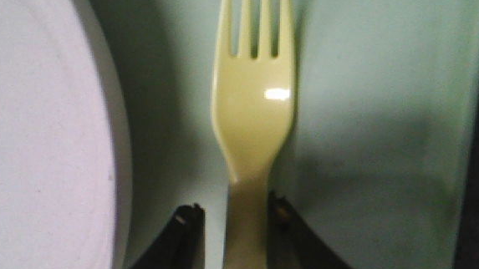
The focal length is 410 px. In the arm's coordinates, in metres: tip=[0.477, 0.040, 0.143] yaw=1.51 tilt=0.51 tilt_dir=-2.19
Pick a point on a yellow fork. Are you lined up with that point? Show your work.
Yellow fork: pixel (253, 100)
Spot straight below the gripper: (255, 219)
Gap right in the picture ≈ 0.000 m
Gap up in the picture ≈ 0.037 m
Picture right, in the arm's axes = (cos(yaw), sin(yaw)) = (cos(1.51), sin(1.51)) = (0.061, 0.998)
Picture up, in the arm's axes = (-sin(yaw), cos(yaw)) = (-0.998, 0.061)
Move = gap right × picture right + gap up × picture up = 0.000 × (0.061, 0.998) + 0.037 × (-0.998, 0.061) = (-0.037, 0.002) m
Target = tip + move = (0.477, 0.040) + (-0.037, 0.002) = (0.440, 0.042) m
Length of the move = √((-0.037)² + 0.002²) = 0.037 m
Lined up (within 0.02 m)? 0.037 ≥ 0.02, so no
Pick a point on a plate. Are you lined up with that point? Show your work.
Plate: pixel (45, 164)
Spot straight below the gripper: (255, 219)
Gap right in the picture ≈ -0.094 m
Gap up in the picture ≈ 0.011 m
Picture right, in the arm's axes = (cos(yaw), sin(yaw)) = (cos(1.51), sin(1.51)) = (0.061, 0.998)
Picture up, in the arm's axes = (-sin(yaw), cos(yaw)) = (-0.998, 0.061)
Move = gap right × picture right + gap up × picture up = -0.094 × (0.061, 0.998) + 0.011 × (-0.998, 0.061) = (-0.017, -0.093) m
Target = tip + move = (0.477, 0.040) + (-0.017, -0.093) = (0.460, -0.053) m
Length of the move = √((-0.017)² + (-0.093)²) = 0.095 m
Lined up (within 0.02 m)? 0.095 ≥ 0.02, so no
